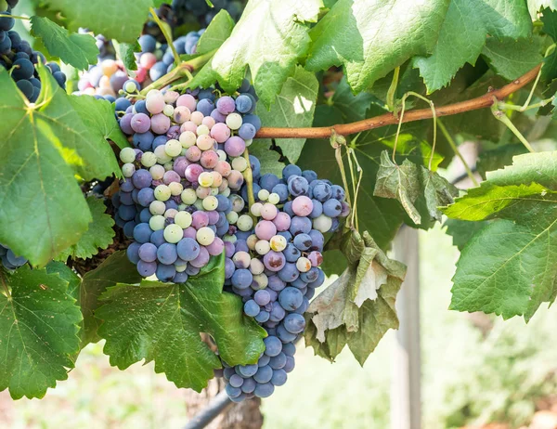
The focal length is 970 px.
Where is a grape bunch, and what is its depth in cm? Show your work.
Location: (278, 268)
Edges: (251, 396), (301, 170)
Size in the image = √((301 - 251)² + (396 - 170)²) = 231 px
Physical size ≈ 15.4 cm
Depth = focal length × physical size / size in the image = 970 × 15.4 / 231 = 64.7 cm
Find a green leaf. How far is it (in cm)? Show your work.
Location: (179, 327)
Edges: (96, 314), (265, 332)
Size in the image = √((265 - 96)² + (332 - 314)²) = 170 px
Physical size ≈ 11.2 cm
Depth = focal length × physical size / size in the image = 970 × 11.2 / 170 = 63.9 cm
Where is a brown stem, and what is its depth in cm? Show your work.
Location: (395, 120)
Edges: (255, 136), (534, 78)
Size in the image = √((534 - 255)² + (136 - 78)²) = 285 px
Physical size ≈ 20.1 cm
Depth = focal length × physical size / size in the image = 970 × 20.1 / 285 = 68.4 cm
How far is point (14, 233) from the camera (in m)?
0.54
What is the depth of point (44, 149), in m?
0.54
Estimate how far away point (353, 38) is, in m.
0.64
